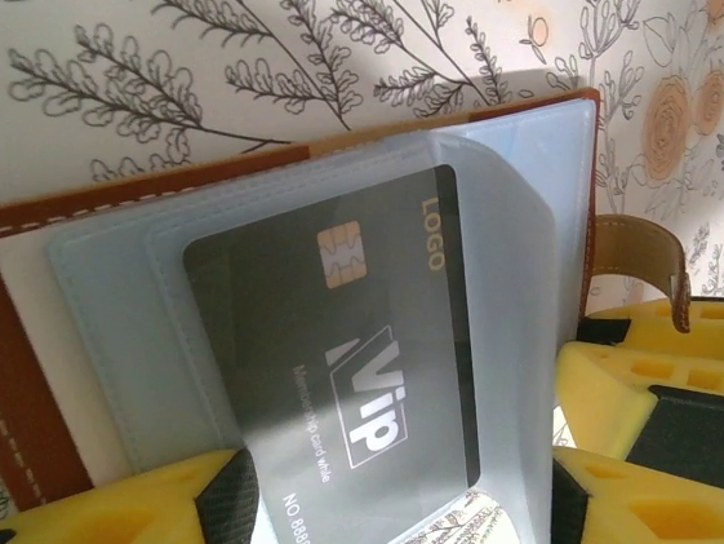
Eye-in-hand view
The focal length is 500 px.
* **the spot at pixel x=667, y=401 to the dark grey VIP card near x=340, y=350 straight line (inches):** 3
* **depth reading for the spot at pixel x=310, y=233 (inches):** 4
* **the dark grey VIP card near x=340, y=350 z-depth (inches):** 4
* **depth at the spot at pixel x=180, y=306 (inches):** 3
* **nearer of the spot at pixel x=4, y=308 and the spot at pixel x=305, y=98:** spot at pixel x=4, y=308
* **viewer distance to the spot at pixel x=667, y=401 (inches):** 5
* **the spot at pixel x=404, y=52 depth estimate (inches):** 4
